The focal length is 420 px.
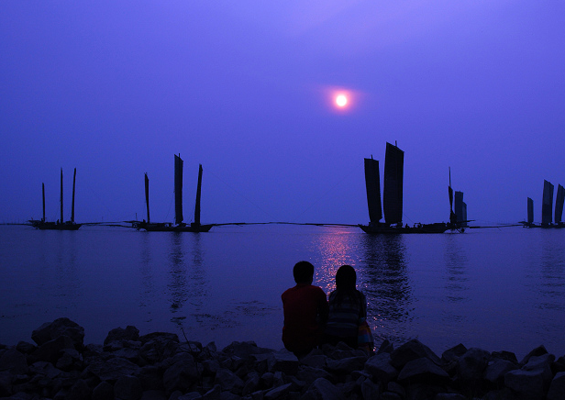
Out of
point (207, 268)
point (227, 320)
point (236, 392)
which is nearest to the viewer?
point (236, 392)

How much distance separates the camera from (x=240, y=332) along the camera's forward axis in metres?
8.18

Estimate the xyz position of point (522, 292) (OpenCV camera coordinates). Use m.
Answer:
(7.73, 2.98, 13.21)

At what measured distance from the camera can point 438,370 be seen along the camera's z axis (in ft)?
11.7

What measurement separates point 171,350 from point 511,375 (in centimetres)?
386

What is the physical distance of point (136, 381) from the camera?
13.4 ft

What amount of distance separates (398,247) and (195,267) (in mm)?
25539

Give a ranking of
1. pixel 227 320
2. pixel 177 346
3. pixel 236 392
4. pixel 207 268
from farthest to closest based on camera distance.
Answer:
pixel 207 268, pixel 227 320, pixel 177 346, pixel 236 392

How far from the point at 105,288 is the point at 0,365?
35.8ft

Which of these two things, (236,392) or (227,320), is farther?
(227,320)

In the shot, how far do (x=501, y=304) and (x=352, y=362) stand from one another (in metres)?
8.75

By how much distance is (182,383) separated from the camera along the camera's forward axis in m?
4.22

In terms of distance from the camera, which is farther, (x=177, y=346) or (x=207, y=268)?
(x=207, y=268)

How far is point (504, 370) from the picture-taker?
3.54m

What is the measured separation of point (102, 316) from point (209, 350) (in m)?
6.06

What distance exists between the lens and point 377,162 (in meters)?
59.7

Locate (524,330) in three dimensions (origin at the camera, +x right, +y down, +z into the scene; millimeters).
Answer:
(4774, 2589, 8087)

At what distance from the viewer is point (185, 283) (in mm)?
16615

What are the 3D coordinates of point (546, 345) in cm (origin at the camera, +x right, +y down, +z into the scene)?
(454, 251, 702)

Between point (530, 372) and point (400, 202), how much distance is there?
5746 cm

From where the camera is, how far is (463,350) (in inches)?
193

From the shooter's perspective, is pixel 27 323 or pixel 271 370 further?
pixel 27 323

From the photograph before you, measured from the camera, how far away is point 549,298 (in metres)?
11.8
